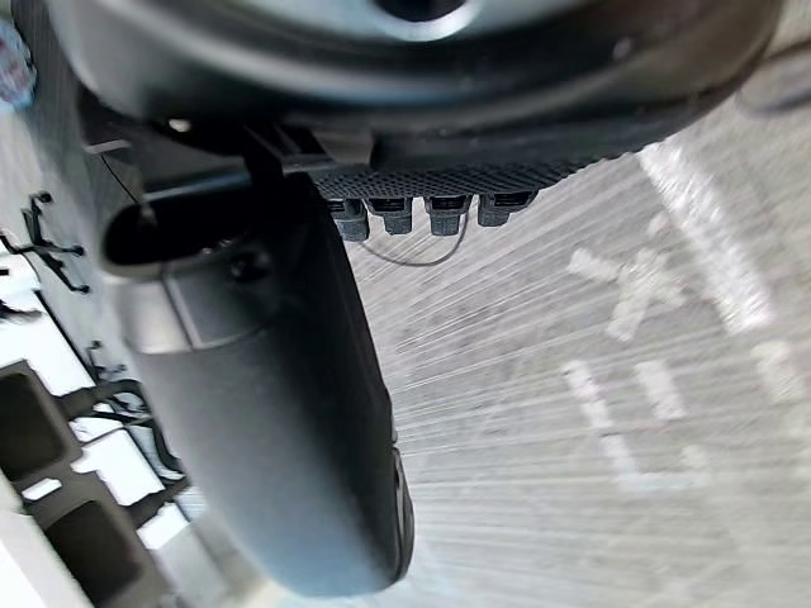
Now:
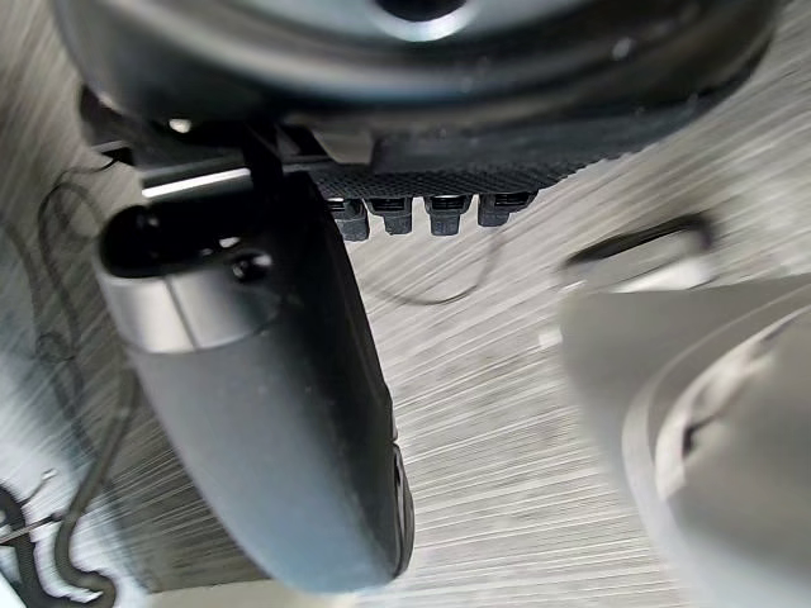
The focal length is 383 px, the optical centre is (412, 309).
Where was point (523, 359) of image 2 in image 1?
[484, 315]
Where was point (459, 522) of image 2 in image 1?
[447, 437]
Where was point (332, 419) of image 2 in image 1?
on the gripper
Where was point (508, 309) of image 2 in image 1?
[471, 276]
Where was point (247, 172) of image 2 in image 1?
on the gripper
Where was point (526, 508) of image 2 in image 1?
[493, 430]
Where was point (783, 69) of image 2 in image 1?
hidden
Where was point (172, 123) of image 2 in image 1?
on the gripper
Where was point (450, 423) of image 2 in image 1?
[436, 362]
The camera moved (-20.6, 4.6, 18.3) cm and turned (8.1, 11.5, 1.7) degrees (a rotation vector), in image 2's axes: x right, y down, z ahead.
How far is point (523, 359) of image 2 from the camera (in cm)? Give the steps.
In image 1: (484, 315)
Lens distortion: small
Corrected for the turn = (484, 315) rotated by (-8.1, -11.5, -1.7) degrees = (408, 368)
Shift in x = 408 - 523 = -115 px
Pixels from centre = 408 - 412 = -4 px
Depth = (focal length × move right - pixels from centre × move ahead) / shift = (383 × (-20.6) - (-4) × 18.3) / (-115) = (-7889.8 - (-73.2)) / (-115) = -7816.6 / (-115) = 68.0 cm
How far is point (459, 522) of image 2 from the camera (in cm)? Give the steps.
In image 1: (447, 437)
Lens distortion: small
Corrected for the turn = (447, 437) rotated by (-8.1, -11.5, -1.7) degrees = (374, 501)
Shift in x = 374 - 459 = -85 px
Pixels from centre = 374 - 412 = -38 px
Depth = (focal length × move right - pixels from centre × move ahead) / shift = (383 × (-20.6) - (-38) × 18.3) / (-85) = (-7889.8 - (-695.4)) / (-85) = -7194.4 / (-85) = 84.6 cm
